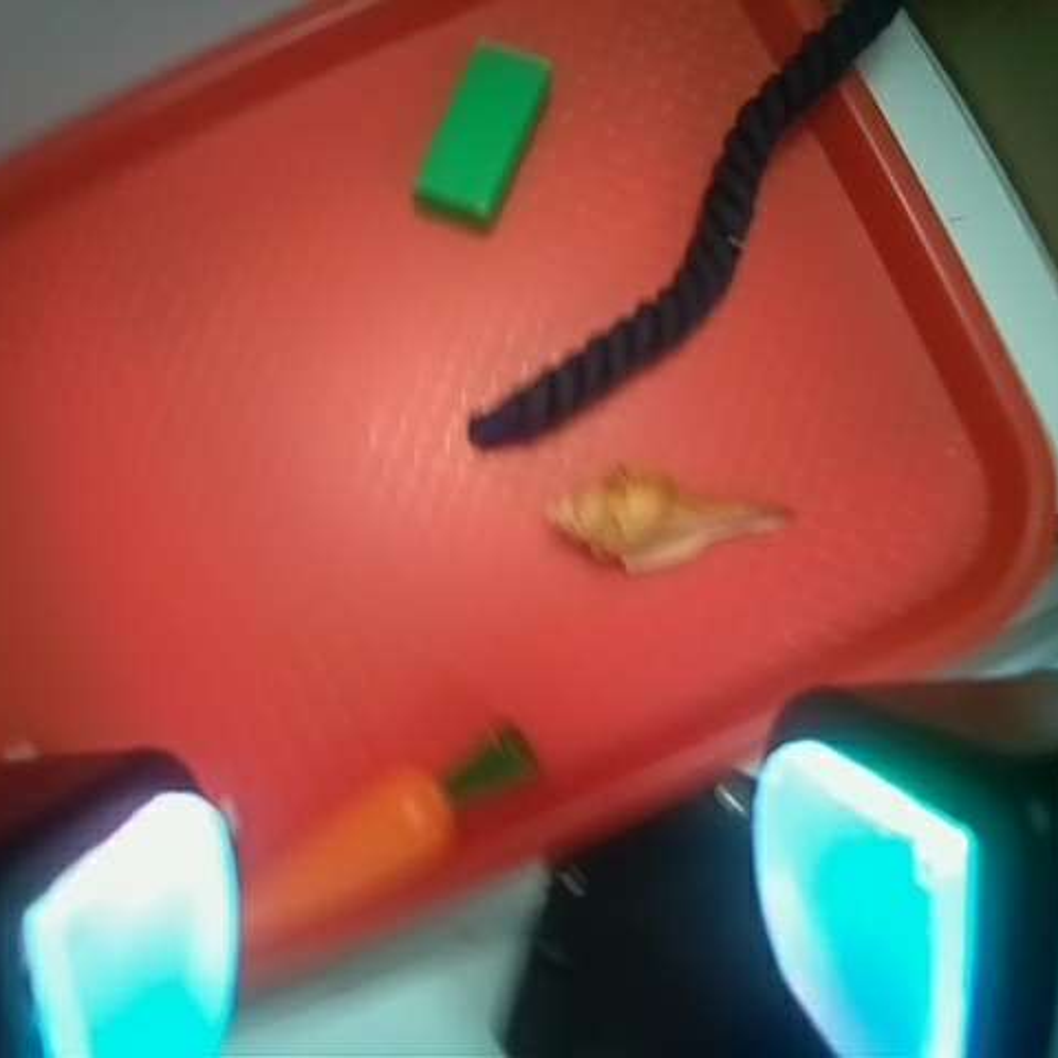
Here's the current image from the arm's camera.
The physical width of the green block near x=501, y=93 comes out to 0.029 metres.
Measured from the camera, the tray near x=168, y=497 is 0.254 metres away.
